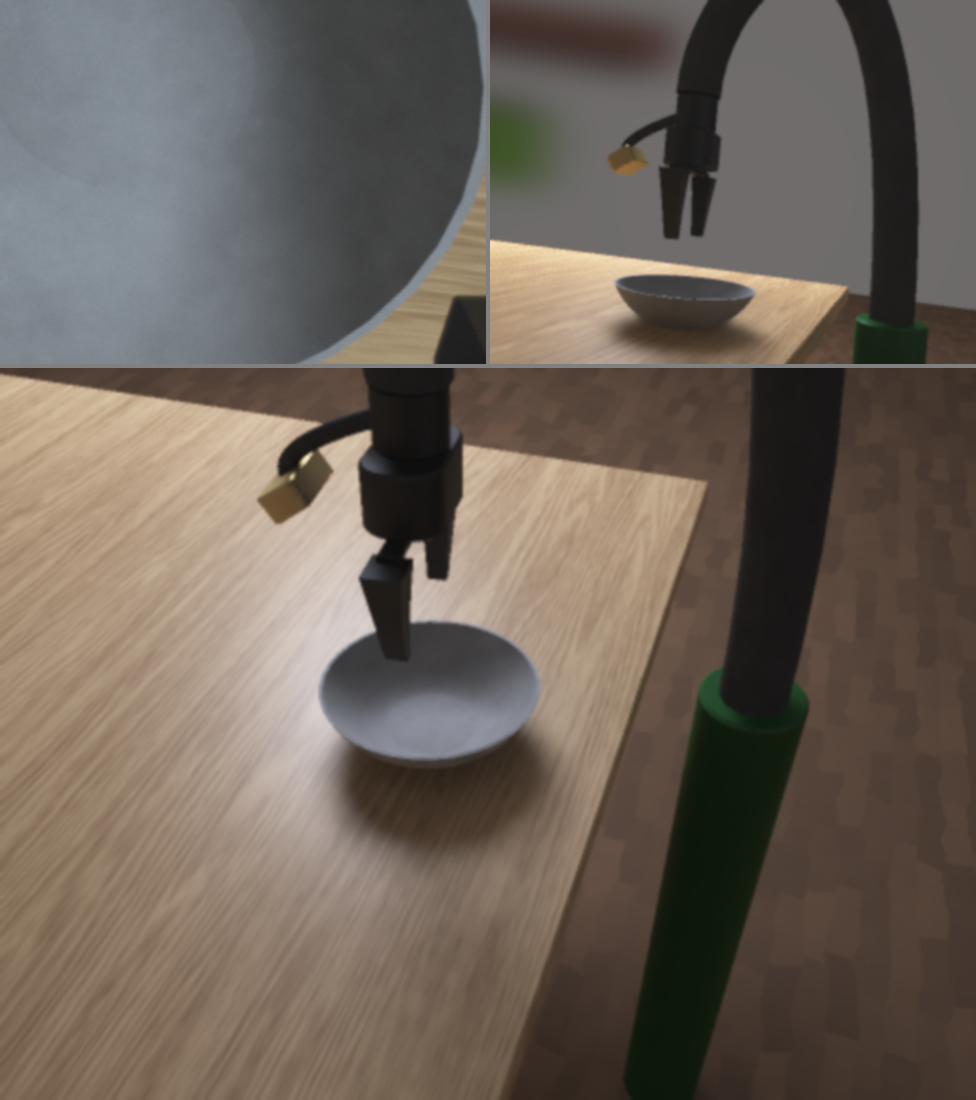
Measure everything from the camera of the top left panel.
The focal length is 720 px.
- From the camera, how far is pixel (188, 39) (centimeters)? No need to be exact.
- The camera is 19 centimeters from pixel (188, 39).
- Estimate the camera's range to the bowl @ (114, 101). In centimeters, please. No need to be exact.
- The bowl @ (114, 101) sits about 20 centimeters away.
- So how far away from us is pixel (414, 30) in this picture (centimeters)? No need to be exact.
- That's 17 centimeters.
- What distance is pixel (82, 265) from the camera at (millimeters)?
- 221 millimeters.
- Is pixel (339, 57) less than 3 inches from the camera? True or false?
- false
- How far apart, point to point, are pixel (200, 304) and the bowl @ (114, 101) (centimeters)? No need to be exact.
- The distance is about 7 centimeters.
